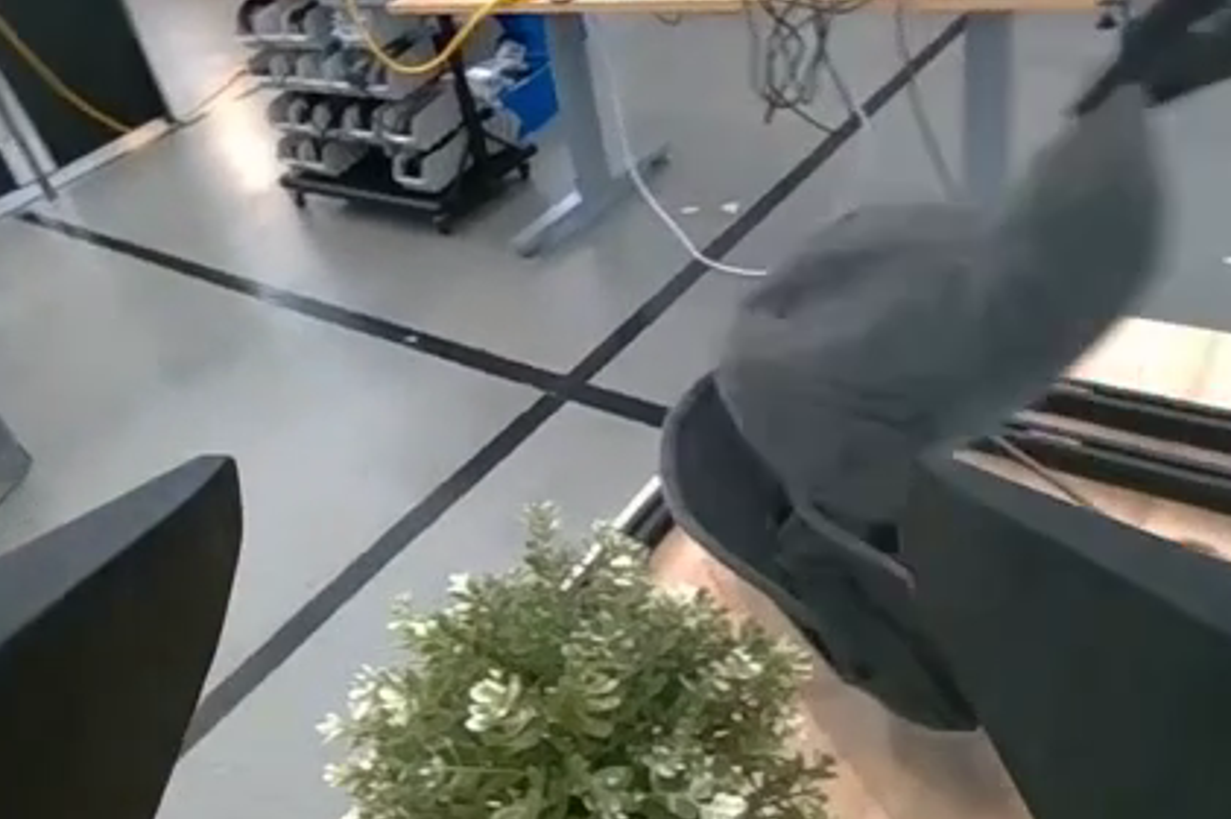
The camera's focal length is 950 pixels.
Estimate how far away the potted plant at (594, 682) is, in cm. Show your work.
Actual size ≈ 16.4 cm
Opposite edges: (358, 682), (799, 682)
Apparent size = 799 - 358 = 441 px
Depth = focal length × actual size / apparent size = 950 × 16.4 / 441 = 35.3 cm
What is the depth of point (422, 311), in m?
2.893
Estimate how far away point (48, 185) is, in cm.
456.1
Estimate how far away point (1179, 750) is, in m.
0.070
